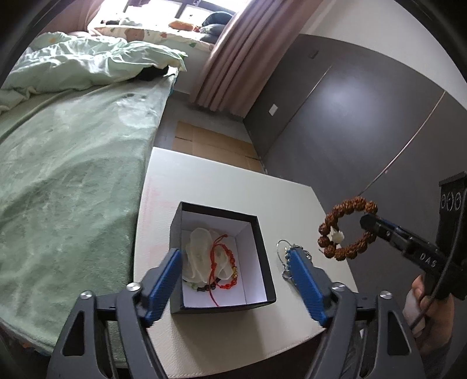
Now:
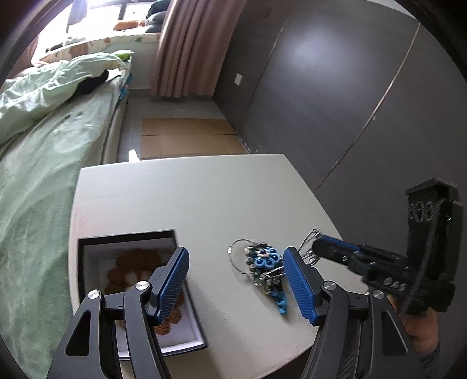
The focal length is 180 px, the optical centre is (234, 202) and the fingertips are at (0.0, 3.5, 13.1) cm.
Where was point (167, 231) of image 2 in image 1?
[252, 216]
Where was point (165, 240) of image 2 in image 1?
[242, 224]
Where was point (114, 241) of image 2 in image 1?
[206, 213]
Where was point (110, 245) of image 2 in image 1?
[199, 216]
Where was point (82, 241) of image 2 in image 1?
[184, 205]
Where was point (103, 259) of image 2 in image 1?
[183, 228]
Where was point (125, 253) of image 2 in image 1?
[201, 229]
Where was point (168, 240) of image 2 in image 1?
[244, 225]
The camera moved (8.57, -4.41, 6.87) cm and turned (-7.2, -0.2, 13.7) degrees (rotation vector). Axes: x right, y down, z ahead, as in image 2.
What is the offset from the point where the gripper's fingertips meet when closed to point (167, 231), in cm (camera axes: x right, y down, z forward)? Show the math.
In image 1: (252, 216)
Lens distortion: small
With the camera's turn undone = (252, 216) rotated by (7.2, 0.2, -13.7) degrees = (253, 189)
Parallax in x = 253 − 167 = 86 px
Pixels from centre = 253 − 234 = 19 px
Depth = (focal length × move right − pixels from centre × move ahead) ÷ parallax = (180 × 8.57 − 19 × 6.87) ÷ 86 = (1542.6 − 130.53) ÷ 86 = 1412.07 ÷ 86 = 16.4 cm
Right of the camera ≈ -6.4 cm
Down from the camera ≈ 2.8 cm
Offset = (right, down, depth) − fingertips = (-6.4, 2.8, 16.4) − (0.0, 3.5, 13.1) = (-6.4, -0.7, 3.3) cm
Would closing now pinch that exact spot? no
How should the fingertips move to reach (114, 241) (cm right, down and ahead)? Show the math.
In image 1: (206, 213)
Lens distortion: too large to triangulate
Estimated depth ≈ 14.4 cm
Right of the camera ≈ -11.7 cm
Down from the camera ≈ 3.8 cm
Offset = (right, down, depth) − fingertips = (-11.7, 3.8, 14.4) − (0.0, 3.5, 13.1) = (-11.7, 0.3, 1.3) cm
Would closing now pinch that exact spot? no
